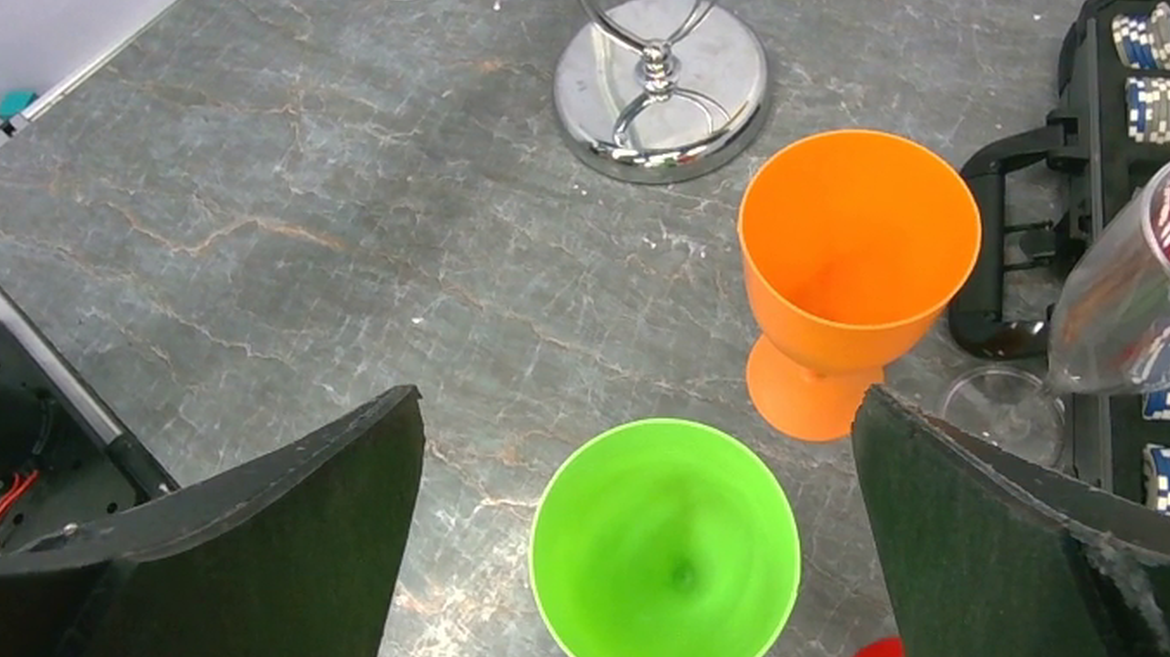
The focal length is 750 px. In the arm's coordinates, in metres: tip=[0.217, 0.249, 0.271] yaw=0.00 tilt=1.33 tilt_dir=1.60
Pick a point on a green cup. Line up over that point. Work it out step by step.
Green cup: pixel (667, 550)
Where the gripper would land: (691, 543)
Error right in the picture ≈ -0.010 m
Error up in the picture ≈ -0.003 m
Picture right, in the arm's axes = (cos(yaw), sin(yaw)) = (cos(0.00), sin(0.00)) = (1.000, 0.000)
Picture up, in the arm's axes = (-sin(yaw), cos(yaw)) = (0.000, 1.000)
Move = error right · picture right + error up · picture up = -0.010 · (1.000, 0.000) + (-0.003) · (0.000, 1.000) = (-0.010, -0.003) m
Goal = tip + move = (0.217, 0.249) + (-0.010, -0.003) = (0.207, 0.246) m
Length of the move = √((-0.010)² + (-0.003)²) = 0.010 m
Lined up before the move (within 0.02 m)? 0.010 < 0.02, so yes
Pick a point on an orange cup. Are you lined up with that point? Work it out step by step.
Orange cup: pixel (861, 218)
Where the gripper would land: (691, 543)
Error right in the picture ≈ 0.079 m
Error up in the picture ≈ 0.126 m
Picture right, in the arm's axes = (cos(yaw), sin(yaw)) = (cos(0.00), sin(0.00)) = (1.000, 0.000)
Picture up, in the arm's axes = (-sin(yaw), cos(yaw)) = (0.000, 1.000)
Move = error right · picture right + error up · picture up = 0.079 · (1.000, 0.000) + 0.126 · (0.000, 1.000) = (0.079, 0.126) m
Goal = tip + move = (0.217, 0.249) + (0.079, 0.126) = (0.296, 0.375) m
Length of the move = √(0.079² + 0.126²) = 0.149 m
Lined up (within 0.02 m)? 0.149 ≥ 0.02, so no
